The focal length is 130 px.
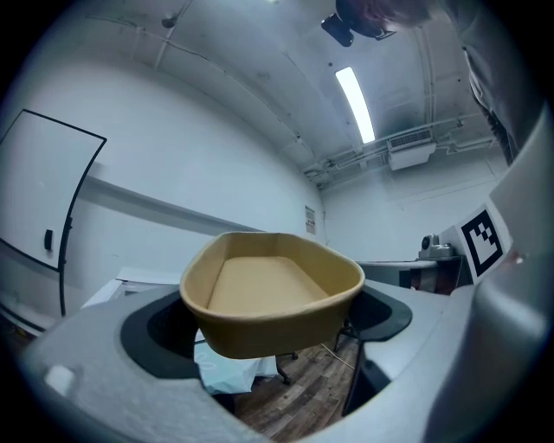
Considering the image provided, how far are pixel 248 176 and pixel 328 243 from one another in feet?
7.76

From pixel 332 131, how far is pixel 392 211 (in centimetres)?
199.3

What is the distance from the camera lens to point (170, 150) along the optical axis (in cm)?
90.6

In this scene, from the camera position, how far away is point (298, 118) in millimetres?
1829

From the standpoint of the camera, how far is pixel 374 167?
252.8cm

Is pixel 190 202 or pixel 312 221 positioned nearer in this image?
pixel 190 202

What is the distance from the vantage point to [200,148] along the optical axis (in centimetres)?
114.0

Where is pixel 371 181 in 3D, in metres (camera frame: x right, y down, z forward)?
(2.177, -0.878, 2.552)

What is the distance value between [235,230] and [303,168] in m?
2.04

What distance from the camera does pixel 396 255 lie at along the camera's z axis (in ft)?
6.45

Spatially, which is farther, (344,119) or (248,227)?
(344,119)

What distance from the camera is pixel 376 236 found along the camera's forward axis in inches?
90.49

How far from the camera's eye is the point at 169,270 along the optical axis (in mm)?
881

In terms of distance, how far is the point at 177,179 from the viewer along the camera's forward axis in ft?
3.09

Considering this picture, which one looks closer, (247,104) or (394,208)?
(247,104)

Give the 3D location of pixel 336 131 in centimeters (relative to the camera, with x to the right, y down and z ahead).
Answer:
(105.9, -158.0, 195.2)

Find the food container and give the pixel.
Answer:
(273,289)

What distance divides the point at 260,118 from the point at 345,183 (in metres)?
2.42
